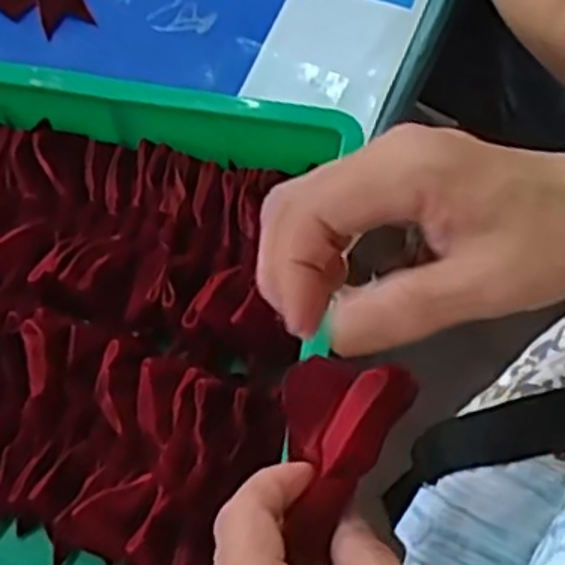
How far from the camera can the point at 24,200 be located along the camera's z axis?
23.69 inches

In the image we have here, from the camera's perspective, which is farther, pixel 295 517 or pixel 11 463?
pixel 11 463

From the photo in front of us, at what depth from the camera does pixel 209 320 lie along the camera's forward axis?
547 mm

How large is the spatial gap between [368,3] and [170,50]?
0.17 metres

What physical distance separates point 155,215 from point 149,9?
0.708 feet

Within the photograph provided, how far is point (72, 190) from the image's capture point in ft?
1.99

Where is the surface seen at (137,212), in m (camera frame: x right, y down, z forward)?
(-0.099, -0.048, 0.594)

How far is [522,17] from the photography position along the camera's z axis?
2.090 ft

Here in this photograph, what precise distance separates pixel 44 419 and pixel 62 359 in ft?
0.13

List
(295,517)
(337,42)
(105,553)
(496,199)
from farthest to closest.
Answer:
1. (337,42)
2. (105,553)
3. (295,517)
4. (496,199)

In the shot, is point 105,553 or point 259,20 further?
point 259,20

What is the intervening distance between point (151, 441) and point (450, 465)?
0.744 feet

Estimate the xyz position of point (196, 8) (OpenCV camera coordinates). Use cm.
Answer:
(-7.0, -22.3, 70.9)

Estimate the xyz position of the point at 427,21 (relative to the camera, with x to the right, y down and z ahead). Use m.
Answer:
(0.117, -0.210, 0.699)

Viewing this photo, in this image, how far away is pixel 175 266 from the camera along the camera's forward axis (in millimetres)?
572

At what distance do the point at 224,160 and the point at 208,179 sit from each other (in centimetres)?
4.0

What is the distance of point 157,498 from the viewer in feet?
1.67

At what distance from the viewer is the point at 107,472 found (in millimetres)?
535

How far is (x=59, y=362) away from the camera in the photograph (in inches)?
21.45

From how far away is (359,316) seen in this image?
0.861ft

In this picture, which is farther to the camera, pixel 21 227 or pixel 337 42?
pixel 337 42

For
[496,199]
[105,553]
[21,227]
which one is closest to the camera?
[496,199]

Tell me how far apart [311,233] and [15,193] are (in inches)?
15.07
